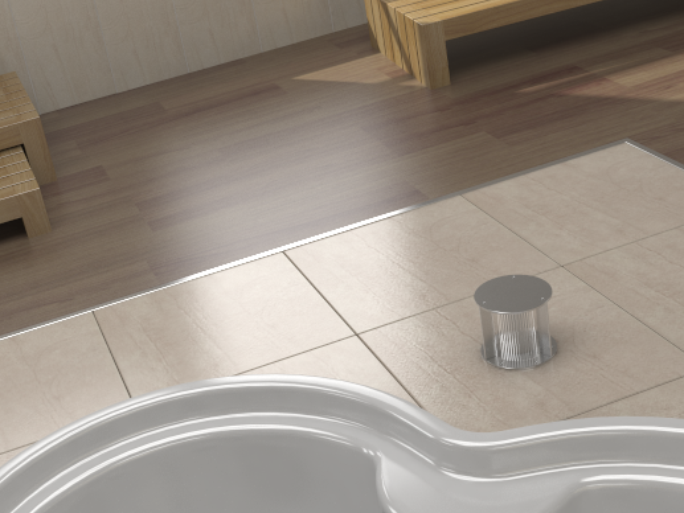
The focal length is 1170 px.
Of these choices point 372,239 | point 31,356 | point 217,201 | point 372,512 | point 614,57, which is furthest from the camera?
point 614,57

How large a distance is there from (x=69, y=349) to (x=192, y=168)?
1034 mm

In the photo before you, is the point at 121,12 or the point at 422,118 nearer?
the point at 422,118

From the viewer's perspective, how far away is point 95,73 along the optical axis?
14.2 ft

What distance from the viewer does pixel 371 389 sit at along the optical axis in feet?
7.59

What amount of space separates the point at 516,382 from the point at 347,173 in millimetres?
1193

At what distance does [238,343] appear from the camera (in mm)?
2590

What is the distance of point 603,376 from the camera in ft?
7.48

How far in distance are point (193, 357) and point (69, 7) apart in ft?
6.93

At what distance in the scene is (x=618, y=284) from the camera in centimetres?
257

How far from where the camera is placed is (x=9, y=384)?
8.46 feet

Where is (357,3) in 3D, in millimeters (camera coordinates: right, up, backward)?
(61, 1000, -4635)

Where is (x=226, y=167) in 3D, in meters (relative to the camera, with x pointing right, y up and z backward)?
(-0.35, 0.27, -3.54)

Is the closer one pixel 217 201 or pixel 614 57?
pixel 217 201

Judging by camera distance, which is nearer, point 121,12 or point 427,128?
point 427,128

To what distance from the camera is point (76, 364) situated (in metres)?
2.61

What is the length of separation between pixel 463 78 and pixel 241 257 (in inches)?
50.4

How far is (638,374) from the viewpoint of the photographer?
7.44 feet

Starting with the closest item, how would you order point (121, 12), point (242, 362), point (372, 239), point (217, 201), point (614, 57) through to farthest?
point (242, 362)
point (372, 239)
point (217, 201)
point (614, 57)
point (121, 12)

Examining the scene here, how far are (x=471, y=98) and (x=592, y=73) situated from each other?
38cm

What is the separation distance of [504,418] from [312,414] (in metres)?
0.40

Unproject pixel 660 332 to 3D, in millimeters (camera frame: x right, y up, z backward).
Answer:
(624, -149, -2384)

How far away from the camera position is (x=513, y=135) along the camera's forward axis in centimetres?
340
